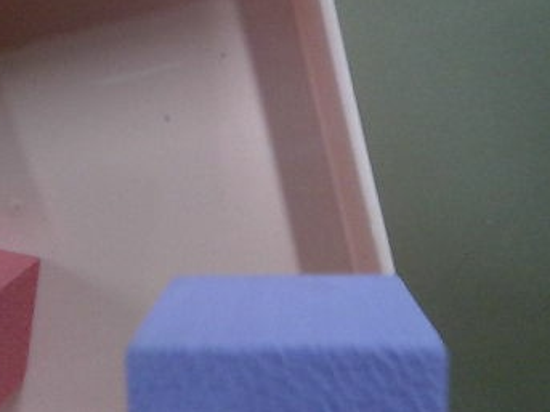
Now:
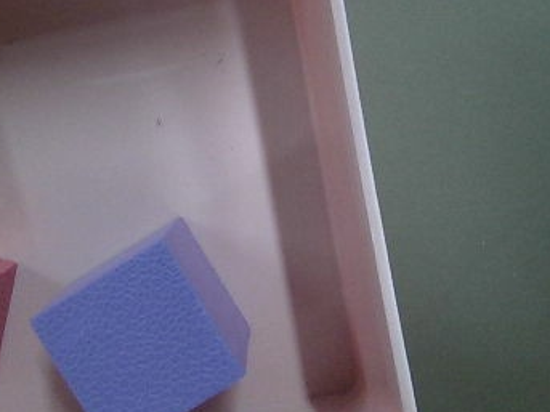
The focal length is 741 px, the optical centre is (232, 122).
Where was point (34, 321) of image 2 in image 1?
[59, 312]
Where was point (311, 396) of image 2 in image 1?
hidden
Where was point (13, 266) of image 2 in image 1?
[36, 262]
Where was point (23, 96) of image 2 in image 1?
[35, 99]
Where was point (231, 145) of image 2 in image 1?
[239, 136]
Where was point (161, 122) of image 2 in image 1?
[169, 118]
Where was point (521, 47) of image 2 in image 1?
[521, 27]
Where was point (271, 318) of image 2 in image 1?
hidden
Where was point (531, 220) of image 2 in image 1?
[535, 197]
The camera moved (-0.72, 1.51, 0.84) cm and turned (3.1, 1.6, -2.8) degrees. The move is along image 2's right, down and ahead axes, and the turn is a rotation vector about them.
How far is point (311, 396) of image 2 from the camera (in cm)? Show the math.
Same point in image 1: hidden, so can't triangulate
Estimated depth ≈ 34.0 cm
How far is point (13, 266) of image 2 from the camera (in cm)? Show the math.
Same point in image 1: (36, 262)
Lens distortion: small
Corrected for the turn = (36, 262) rotated by (-3.1, -1.6, 2.8) degrees = (4, 295)
Disparity in y = 295 - 266 = 29 px
Pixels from centre = 295 - 122 = 173 px
Depth = (focal length × move down - pixels from centre × move ahead) / disparity = (741 × 1.51 - 173 × 0.84) / 29 = (1118.91 - 145.32) / 29 = 973.59 / 29 = 33.6 cm
